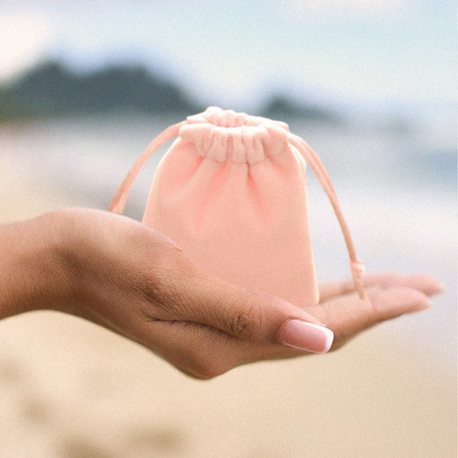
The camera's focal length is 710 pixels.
Is the width of the pink velvet drawstring pouch above 10 centimetres? -> no
Sanity check: how long is the pink velvet drawstring pouch really? -> 10.0 centimetres end to end.
How far away from the viewer does the pink velvet drawstring pouch sit? -> About 26.9 centimetres.
